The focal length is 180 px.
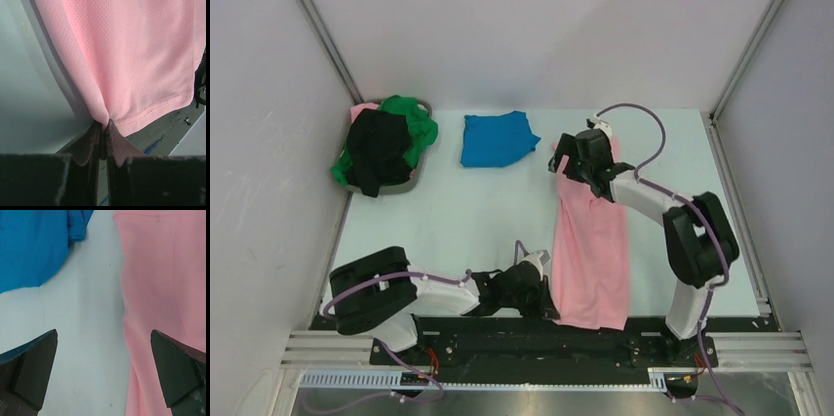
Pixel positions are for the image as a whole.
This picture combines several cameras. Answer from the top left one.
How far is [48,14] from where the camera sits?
9.1cm

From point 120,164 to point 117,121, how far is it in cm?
11.3

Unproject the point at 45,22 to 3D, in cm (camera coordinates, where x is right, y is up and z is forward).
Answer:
(-2.9, 4.2, 9.2)

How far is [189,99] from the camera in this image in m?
0.210

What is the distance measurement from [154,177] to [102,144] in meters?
0.099

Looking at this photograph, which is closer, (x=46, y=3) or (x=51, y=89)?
(x=46, y=3)

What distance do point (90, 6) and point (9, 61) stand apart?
56 mm

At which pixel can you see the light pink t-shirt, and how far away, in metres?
(140, 48), 0.151 metres

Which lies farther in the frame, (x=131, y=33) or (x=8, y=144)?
(x=131, y=33)

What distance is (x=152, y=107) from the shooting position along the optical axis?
0.182 metres

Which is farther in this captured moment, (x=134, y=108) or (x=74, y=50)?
(x=134, y=108)

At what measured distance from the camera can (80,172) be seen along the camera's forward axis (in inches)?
1.77

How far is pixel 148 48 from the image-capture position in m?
0.157

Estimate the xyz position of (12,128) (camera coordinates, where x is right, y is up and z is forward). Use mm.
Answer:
(-52, -15, 103)

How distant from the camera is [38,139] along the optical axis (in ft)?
0.388

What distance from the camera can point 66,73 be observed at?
0.372 feet

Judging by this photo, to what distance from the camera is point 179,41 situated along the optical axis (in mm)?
173
